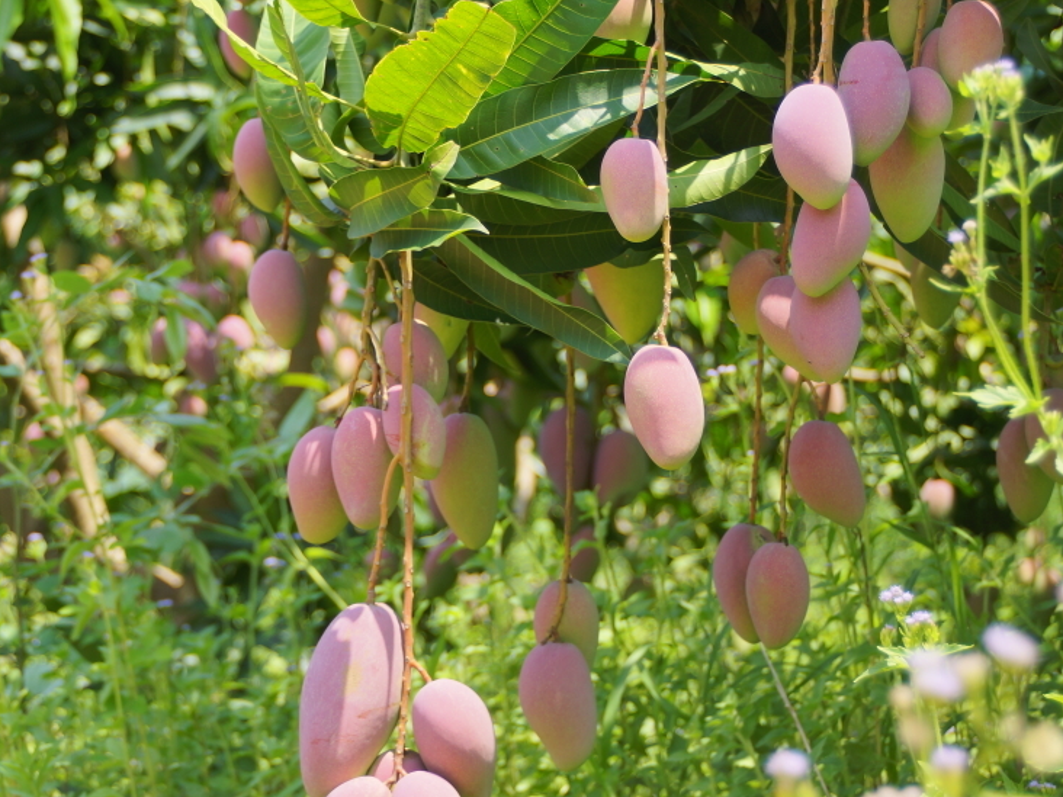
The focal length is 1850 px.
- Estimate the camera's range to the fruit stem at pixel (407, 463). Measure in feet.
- The camera is separated from the fruit stem at pixel (407, 463) by 3.9 feet.
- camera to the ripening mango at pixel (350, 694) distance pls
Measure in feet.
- The ripening mango at pixel (350, 694) lies at roughly 3.9 feet from the camera.
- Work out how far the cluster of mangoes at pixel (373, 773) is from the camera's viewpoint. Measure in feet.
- In camera coordinates, the cluster of mangoes at pixel (373, 773) has a depth of 3.9 feet.
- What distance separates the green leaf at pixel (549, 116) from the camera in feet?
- Along the camera's viewing axis, the green leaf at pixel (549, 116) is 4.2 feet out.
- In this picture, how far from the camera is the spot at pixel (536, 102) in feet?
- In this image, the depth of the spot at pixel (536, 102) is roughly 4.2 feet.
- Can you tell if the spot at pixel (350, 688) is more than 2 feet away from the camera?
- yes
